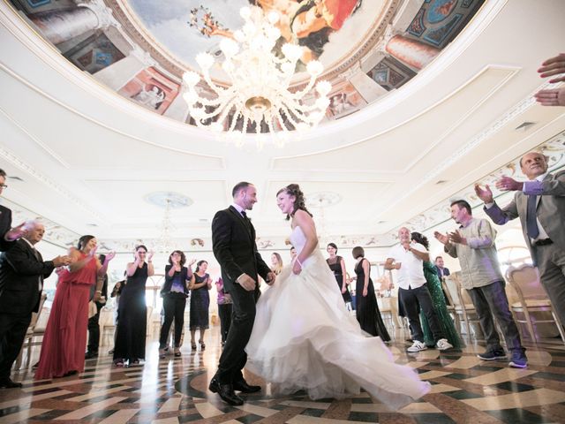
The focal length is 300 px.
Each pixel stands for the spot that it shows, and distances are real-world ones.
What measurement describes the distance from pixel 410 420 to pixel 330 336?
569 mm

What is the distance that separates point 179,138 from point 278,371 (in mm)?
6036

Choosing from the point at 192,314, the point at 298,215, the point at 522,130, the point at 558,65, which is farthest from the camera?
the point at 522,130

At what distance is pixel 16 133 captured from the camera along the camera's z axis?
6.22 m

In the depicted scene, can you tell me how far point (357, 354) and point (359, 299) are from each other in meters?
3.36

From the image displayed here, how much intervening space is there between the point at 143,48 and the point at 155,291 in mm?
10190

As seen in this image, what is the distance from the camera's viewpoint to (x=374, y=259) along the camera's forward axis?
14.3 metres

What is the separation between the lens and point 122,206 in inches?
408

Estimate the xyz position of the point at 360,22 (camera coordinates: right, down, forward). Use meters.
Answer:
(1.38, -3.35, 5.24)

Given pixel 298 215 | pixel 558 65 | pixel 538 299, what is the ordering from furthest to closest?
1. pixel 538 299
2. pixel 298 215
3. pixel 558 65

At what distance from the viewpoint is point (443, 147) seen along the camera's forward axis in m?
7.46

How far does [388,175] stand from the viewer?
349 inches

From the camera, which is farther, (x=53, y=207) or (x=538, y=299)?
(x=53, y=207)

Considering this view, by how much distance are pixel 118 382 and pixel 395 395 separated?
96.2 inches

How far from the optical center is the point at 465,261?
3020 millimetres

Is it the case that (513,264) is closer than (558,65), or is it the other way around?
(558,65)

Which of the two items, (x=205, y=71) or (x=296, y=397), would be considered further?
(x=205, y=71)

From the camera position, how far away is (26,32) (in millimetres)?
4238

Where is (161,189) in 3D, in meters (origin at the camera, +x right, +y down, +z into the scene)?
(-3.77, -0.71, 9.28)

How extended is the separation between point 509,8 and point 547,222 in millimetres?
3588

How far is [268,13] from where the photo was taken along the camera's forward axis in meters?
4.71

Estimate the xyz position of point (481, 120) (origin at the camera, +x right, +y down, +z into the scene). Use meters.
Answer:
(4.34, -1.99, 6.46)

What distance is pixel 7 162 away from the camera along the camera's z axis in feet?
22.9
